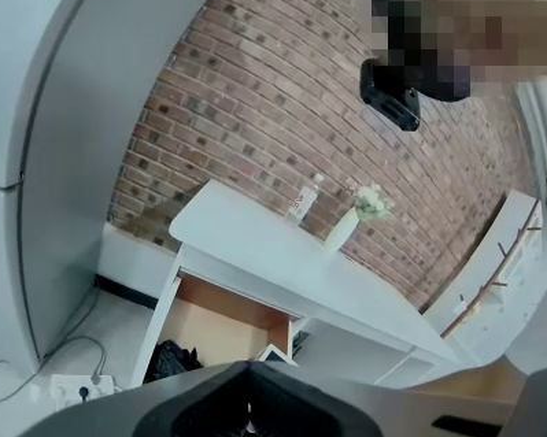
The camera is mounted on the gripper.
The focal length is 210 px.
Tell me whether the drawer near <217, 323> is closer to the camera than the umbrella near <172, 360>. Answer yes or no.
No
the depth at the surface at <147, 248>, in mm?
800 millimeters
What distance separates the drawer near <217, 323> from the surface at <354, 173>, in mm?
844 millimeters
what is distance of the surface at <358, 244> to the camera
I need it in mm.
1070 millimeters
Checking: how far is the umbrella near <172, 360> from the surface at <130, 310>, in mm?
766 millimeters
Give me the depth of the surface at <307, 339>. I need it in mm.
989 millimeters
